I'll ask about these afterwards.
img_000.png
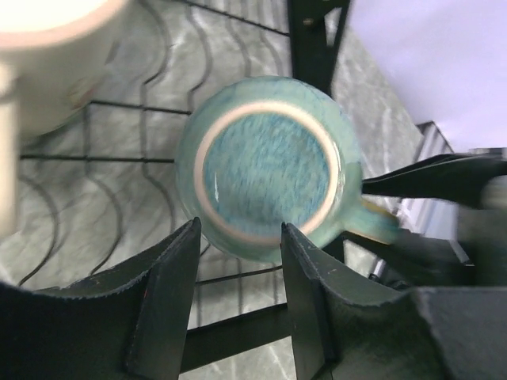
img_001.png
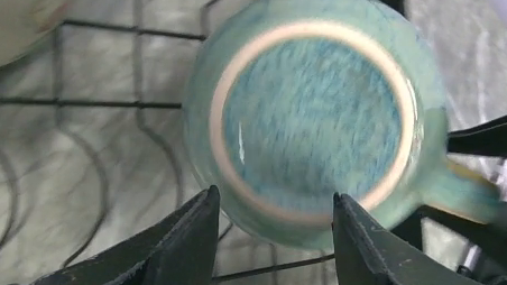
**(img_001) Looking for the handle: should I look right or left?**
right

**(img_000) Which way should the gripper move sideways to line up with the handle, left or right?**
right

